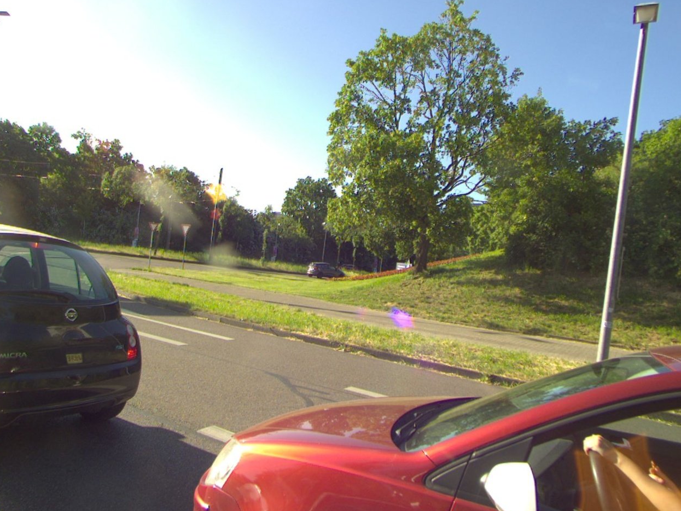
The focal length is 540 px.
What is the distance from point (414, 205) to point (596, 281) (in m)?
6.82

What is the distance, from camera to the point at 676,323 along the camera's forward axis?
16.5m

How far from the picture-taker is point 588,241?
20.6m

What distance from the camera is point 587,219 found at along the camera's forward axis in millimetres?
20311

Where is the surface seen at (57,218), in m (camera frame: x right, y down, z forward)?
(-37.09, -4.69, 67.42)

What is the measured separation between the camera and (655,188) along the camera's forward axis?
19953 mm

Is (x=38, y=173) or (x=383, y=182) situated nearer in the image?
(x=383, y=182)

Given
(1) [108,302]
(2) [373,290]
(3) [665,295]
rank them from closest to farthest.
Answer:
(1) [108,302]
(3) [665,295]
(2) [373,290]

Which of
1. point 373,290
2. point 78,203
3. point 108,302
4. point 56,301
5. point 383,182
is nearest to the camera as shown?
point 56,301

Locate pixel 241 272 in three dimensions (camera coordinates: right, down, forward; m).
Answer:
(-7.71, 1.27, 41.11)

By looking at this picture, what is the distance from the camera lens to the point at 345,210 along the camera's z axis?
22.1 meters

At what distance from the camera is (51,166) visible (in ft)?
221

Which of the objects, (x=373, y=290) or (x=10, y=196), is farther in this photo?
(x=10, y=196)

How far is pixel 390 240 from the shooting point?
41729 millimetres

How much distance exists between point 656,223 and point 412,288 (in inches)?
352

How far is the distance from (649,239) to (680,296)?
2.52 m

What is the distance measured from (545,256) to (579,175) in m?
3.41

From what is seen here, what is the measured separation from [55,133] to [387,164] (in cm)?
6582

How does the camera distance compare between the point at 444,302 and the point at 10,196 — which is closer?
the point at 444,302

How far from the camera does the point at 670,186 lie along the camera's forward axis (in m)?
19.9

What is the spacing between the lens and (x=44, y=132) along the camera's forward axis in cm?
6932

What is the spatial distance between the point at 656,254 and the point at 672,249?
489mm

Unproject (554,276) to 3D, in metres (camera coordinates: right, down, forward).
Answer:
(7.91, 0.77, 21.09)
